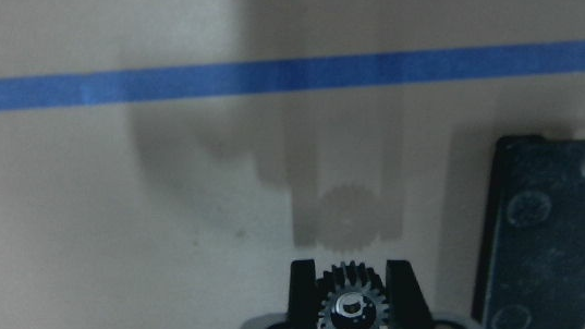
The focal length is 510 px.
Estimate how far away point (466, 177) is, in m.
0.164
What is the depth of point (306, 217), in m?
0.166
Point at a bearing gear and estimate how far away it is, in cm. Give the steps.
Pixel: (353, 313)
Edge pixels: (321, 302), (384, 299)
Size in pixels = √((384 − 321)² + (302 − 299)²) = 63 px
Physical size ≈ 1.7 cm
Depth = focal length × physical size ÷ size in pixels = 510 × 1.7 ÷ 63 = 13.8 cm
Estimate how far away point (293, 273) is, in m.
0.143
